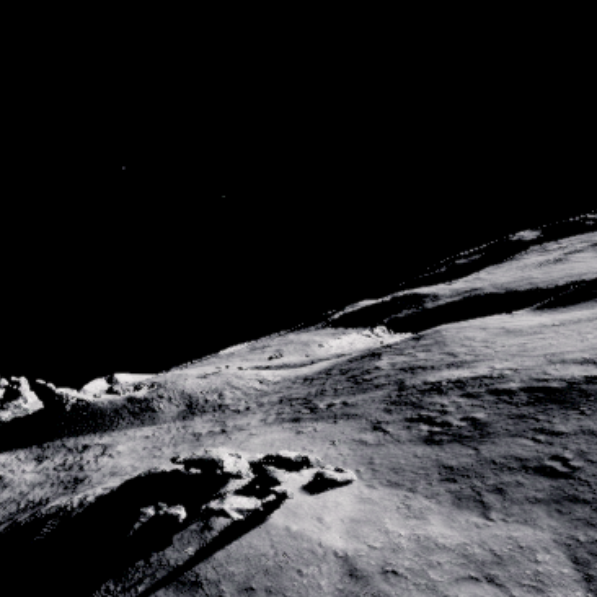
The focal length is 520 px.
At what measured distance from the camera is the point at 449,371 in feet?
80.2

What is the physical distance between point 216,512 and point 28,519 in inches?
411

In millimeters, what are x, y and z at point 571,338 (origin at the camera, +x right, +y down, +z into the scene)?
(11909, 2076, 24796)

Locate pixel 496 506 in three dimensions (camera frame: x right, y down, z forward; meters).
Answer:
(4.19, 4.55, 11.30)

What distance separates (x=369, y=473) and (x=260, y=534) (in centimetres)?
416

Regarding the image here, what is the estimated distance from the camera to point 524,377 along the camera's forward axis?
65.2 ft

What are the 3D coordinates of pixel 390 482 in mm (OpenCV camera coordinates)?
(2410, 4973, 13729)

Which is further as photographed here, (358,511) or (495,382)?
(495,382)

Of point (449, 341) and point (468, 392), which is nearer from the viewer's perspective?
point (468, 392)

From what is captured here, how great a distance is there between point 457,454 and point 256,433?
431 inches

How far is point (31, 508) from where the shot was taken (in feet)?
68.6

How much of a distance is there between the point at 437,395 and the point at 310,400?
893cm

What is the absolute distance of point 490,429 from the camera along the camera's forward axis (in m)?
15.6

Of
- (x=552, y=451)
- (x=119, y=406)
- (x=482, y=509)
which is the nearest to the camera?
(x=482, y=509)

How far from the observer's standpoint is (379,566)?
383 inches

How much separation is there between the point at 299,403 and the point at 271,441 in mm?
7585

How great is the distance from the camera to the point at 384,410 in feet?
67.8

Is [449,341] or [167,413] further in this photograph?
[167,413]

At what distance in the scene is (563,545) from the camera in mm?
9491

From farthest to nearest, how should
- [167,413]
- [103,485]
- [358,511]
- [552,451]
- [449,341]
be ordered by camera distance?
[167,413] → [449,341] → [103,485] → [552,451] → [358,511]

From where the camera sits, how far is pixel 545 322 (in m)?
32.6

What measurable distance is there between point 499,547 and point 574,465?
11.4 feet

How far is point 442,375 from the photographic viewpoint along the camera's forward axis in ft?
78.3
